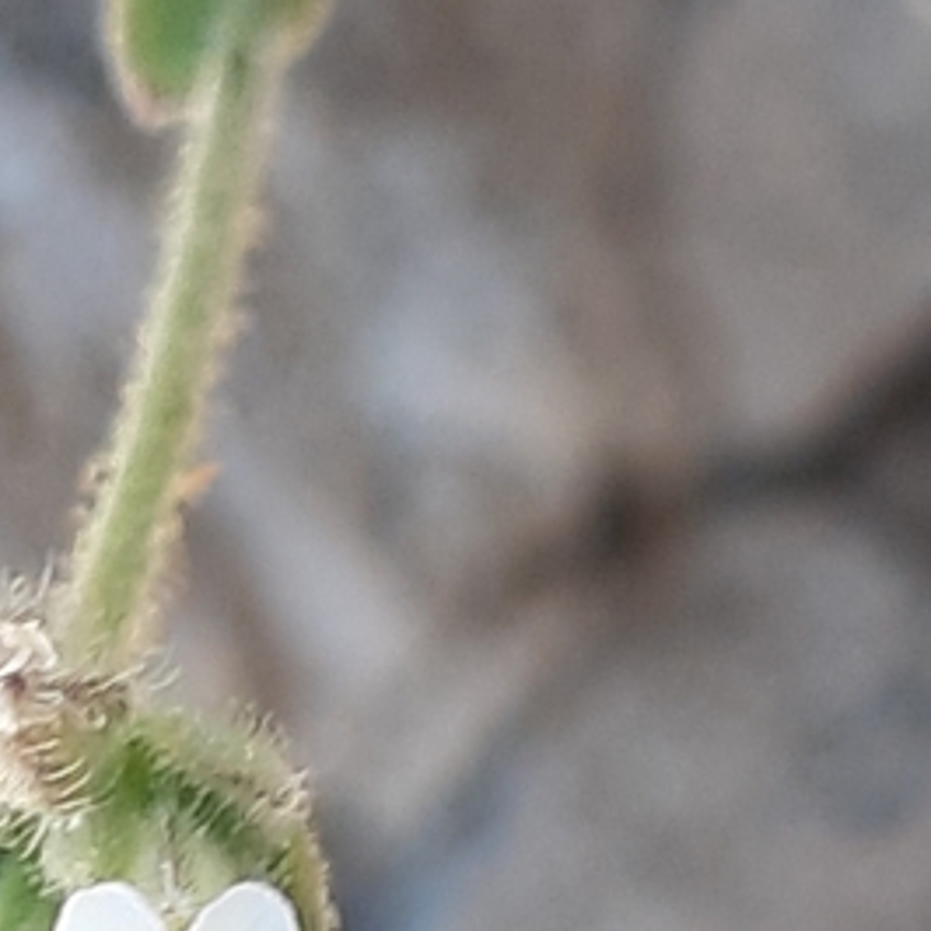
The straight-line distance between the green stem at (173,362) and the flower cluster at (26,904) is 10 millimetres.
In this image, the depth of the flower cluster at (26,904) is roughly 57 millimetres.
